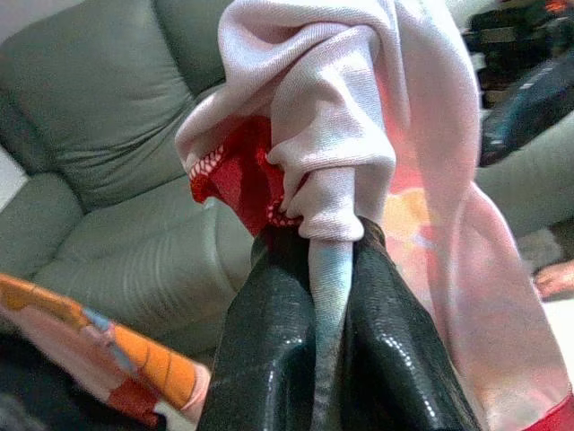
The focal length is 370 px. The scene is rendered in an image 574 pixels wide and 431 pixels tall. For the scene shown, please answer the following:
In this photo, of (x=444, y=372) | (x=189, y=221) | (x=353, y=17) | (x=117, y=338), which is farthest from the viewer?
(x=189, y=221)

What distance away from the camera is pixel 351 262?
0.219 ft

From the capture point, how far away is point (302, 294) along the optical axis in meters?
0.064

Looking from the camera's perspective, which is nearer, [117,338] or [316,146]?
[316,146]

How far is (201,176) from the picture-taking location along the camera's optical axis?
0.331ft

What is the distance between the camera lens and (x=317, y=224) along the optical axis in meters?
0.067

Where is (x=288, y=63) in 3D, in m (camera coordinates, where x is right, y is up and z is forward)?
(0.000, 0.033, 0.078)

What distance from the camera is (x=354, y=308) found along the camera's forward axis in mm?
62

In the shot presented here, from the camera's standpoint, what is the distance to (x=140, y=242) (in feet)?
2.996

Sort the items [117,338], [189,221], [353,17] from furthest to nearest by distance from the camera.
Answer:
[189,221] > [117,338] > [353,17]

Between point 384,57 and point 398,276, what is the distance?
0.052 meters

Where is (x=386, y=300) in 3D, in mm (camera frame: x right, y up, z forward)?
(16, -14, 61)

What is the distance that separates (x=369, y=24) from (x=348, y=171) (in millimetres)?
35

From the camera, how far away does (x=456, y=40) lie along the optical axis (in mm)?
93

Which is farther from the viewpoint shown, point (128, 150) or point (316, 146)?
point (128, 150)

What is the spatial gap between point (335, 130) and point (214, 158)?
41 millimetres

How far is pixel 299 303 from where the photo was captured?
0.062 meters

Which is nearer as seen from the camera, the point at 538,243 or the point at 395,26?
the point at 395,26

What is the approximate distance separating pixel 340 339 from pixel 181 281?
0.797 metres

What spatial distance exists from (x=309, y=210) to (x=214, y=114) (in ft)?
0.126

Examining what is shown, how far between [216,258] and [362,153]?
772mm

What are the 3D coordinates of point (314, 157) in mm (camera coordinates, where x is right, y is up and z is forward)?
(5, 11, 69)

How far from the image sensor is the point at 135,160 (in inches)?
42.80
